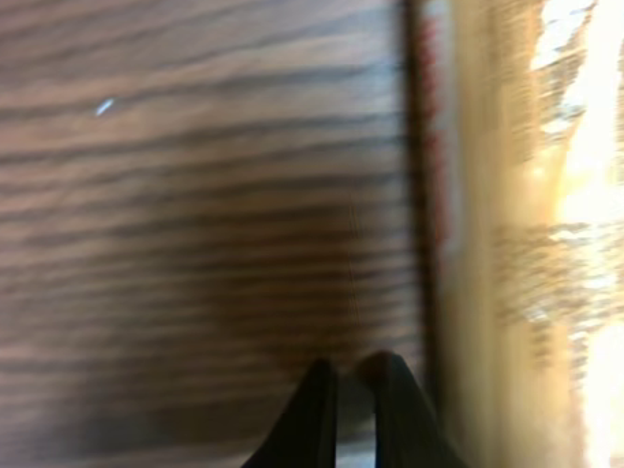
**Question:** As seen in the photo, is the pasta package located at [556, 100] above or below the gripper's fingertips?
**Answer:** above

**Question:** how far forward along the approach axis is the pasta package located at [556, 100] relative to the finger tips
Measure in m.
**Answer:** 0.006 m

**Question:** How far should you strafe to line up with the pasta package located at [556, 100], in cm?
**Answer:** right by 3.6 cm

